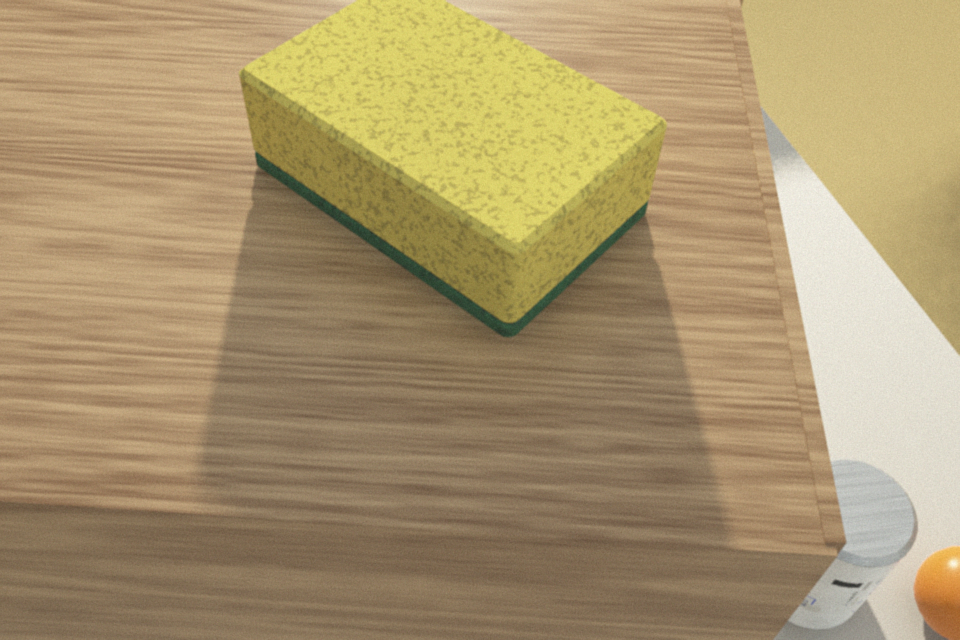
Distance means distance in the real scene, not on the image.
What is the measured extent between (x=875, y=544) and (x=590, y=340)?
0.377 metres

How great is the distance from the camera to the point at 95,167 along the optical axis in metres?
0.318

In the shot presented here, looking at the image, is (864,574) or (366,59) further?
(864,574)

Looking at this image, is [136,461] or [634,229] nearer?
[136,461]

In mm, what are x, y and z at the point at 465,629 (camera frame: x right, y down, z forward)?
(-4, 95, 295)

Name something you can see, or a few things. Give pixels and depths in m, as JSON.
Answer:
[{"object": "sponge", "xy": [454, 151], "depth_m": 0.271}]

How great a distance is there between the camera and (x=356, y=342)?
0.277 metres

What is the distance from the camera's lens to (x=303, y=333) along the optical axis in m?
0.279

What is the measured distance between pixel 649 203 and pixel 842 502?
352mm

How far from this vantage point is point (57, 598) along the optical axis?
0.961 feet

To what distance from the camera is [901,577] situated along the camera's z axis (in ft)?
2.221

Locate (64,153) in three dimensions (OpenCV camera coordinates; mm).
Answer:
(-139, -56, 322)

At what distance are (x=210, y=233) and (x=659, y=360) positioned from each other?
0.473 feet

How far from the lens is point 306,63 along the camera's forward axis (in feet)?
0.963

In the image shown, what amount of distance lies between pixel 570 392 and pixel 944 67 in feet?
7.846

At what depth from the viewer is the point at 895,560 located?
570 millimetres

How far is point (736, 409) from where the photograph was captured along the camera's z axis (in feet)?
0.879
